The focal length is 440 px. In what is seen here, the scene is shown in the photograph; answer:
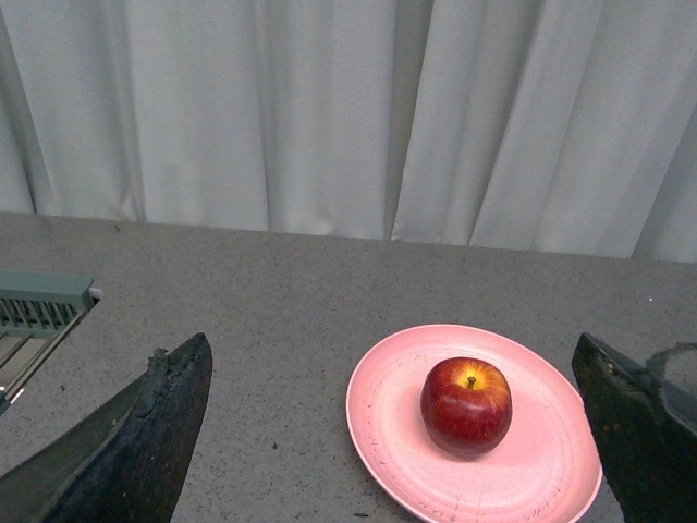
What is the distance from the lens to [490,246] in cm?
71.3

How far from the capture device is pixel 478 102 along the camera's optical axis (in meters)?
0.593

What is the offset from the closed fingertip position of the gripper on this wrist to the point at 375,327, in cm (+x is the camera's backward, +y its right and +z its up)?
(-43.0, 2.3, -5.4)

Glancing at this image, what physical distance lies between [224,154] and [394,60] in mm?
278

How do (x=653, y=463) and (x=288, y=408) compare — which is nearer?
(x=653, y=463)

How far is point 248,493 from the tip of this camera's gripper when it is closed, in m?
0.311

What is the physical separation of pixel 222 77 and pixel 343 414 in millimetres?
464

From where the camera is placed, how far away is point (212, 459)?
37.3cm

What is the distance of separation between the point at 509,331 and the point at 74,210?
0.706 metres

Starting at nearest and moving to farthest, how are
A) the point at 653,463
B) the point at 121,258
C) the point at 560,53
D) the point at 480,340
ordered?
the point at 653,463
the point at 480,340
the point at 560,53
the point at 121,258

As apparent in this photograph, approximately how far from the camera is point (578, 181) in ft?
2.118

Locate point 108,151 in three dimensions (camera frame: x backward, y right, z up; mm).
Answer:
(-669, -371, 180)

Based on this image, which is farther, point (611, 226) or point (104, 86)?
point (611, 226)

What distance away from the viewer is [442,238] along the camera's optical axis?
0.714 meters

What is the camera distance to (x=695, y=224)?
2.240ft

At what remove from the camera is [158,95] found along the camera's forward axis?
60.8 centimetres

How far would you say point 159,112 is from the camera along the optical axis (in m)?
0.622

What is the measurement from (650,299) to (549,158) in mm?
251

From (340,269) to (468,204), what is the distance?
22.7 cm

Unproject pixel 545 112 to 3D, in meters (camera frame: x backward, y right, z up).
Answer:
(-0.580, 0.265, 0.208)

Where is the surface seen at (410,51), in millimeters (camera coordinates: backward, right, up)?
(-570, 82, 285)

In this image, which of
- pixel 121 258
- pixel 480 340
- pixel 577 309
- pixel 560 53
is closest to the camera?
pixel 480 340

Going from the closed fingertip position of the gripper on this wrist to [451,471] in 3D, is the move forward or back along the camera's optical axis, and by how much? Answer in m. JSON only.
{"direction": "forward", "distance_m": 0.269}

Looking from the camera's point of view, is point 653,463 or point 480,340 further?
point 480,340

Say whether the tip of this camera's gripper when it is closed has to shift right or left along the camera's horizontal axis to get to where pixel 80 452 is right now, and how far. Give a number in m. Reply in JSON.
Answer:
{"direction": "left", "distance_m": 0.050}

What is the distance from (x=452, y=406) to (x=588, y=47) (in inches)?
18.95

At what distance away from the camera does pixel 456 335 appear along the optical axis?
19.34 inches
